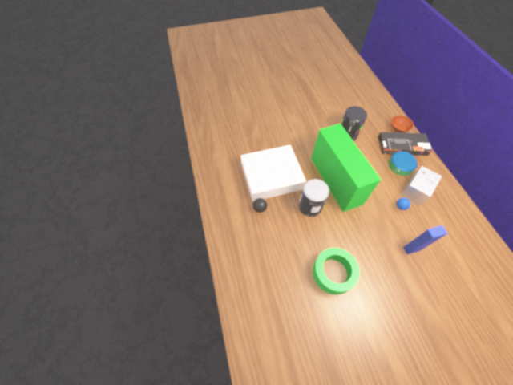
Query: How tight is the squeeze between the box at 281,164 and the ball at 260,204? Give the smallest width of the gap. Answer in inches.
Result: 0.3
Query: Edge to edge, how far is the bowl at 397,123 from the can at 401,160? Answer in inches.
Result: 3.9
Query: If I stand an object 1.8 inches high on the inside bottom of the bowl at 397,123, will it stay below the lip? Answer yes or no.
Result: No.
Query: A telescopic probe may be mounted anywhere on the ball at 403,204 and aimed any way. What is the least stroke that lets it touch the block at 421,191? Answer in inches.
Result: 0.8
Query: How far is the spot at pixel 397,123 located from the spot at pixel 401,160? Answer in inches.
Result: 8.0
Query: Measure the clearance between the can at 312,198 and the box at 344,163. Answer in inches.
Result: 2.0
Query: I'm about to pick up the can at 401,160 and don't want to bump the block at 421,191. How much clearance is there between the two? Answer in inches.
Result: 0.4
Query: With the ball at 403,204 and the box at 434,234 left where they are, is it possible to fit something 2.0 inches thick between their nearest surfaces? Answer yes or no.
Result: Yes.
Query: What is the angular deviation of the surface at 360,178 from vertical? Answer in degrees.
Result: 90
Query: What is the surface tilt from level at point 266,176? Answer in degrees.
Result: 0
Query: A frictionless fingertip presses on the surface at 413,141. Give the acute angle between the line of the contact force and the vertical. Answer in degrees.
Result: 0
